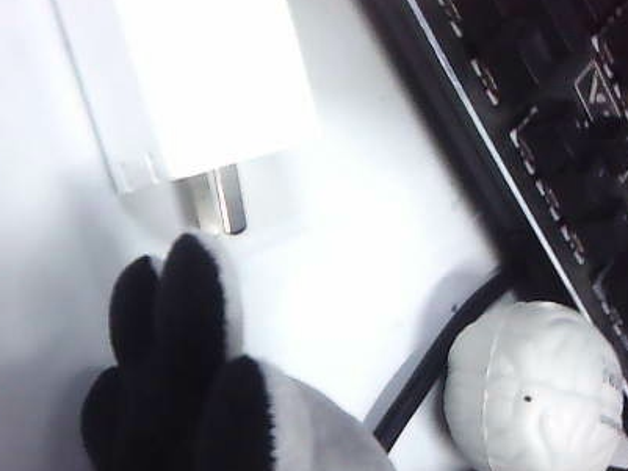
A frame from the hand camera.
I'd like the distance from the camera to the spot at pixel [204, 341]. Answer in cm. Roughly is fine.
11 cm.

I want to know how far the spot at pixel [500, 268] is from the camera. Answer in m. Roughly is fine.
0.27 m.

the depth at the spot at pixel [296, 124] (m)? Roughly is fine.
0.16 m.

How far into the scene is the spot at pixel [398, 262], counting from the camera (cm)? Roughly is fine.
23 cm.

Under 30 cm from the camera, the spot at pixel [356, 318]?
Yes.

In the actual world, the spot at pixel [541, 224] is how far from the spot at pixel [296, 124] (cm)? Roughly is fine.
11 cm.

